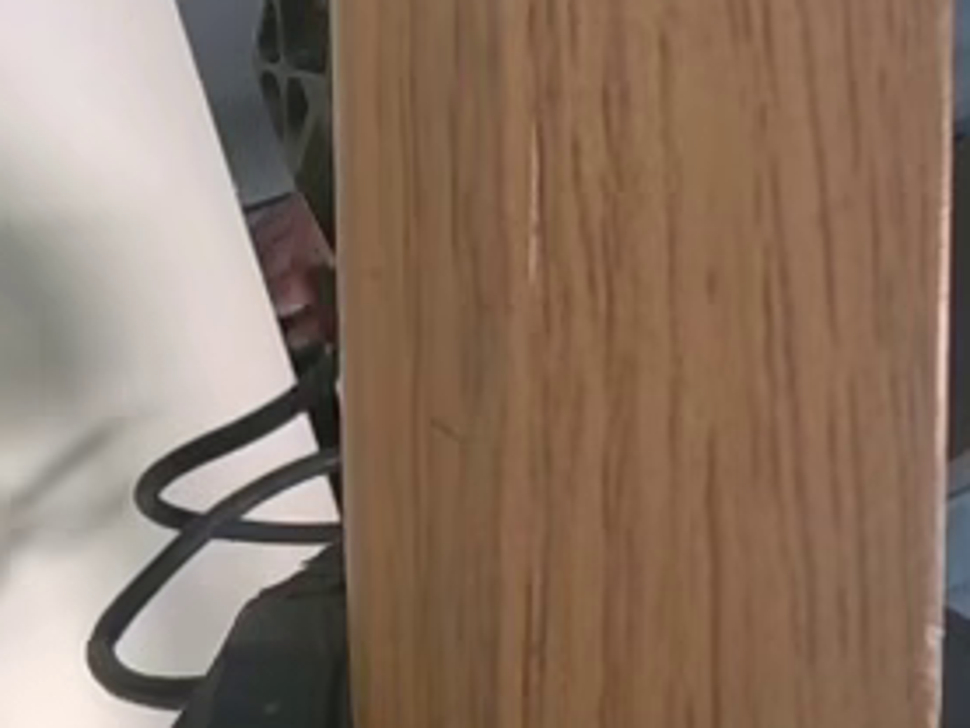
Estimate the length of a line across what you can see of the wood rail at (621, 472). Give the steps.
True size ≈ 2.9 cm
Edge pixels: (348, 472), (943, 472)
Apparent size = 943 - 348 = 595 px
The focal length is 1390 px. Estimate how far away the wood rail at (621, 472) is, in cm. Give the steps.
Distance from the camera = focal length * true size / apparent size = 1390 * 2.9 / 595 = 6.8 cm
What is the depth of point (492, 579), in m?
0.07
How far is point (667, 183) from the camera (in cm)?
6.7
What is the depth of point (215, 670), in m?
0.08
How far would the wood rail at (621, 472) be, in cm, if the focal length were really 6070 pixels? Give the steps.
Distance from the camera = focal length * true size / apparent size = 6070 * 2.9 / 595 = 29.6 cm
